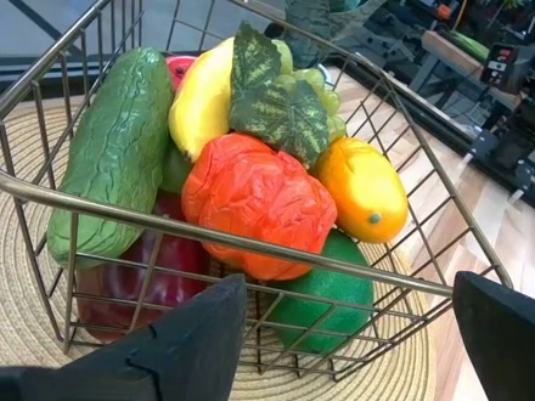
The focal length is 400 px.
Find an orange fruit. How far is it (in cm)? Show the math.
Position in the image: (354, 171)
Edge pixels: (340, 138), (385, 241)
Size in pixels = √((385 − 340)² + (241 − 138)²) = 112 px
Physical size ≈ 7.1 cm
Distance = focal length × physical size ÷ size in pixels = 400 × 7.1 ÷ 112 = 25.4 cm
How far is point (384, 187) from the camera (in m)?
0.238
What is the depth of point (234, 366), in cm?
9.3
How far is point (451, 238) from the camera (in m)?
0.451
